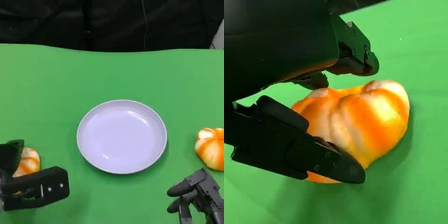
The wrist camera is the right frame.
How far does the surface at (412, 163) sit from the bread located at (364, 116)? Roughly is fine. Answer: 4cm
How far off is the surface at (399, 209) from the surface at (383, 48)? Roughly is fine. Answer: 22cm
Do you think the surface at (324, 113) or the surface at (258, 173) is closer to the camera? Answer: The surface at (324, 113)
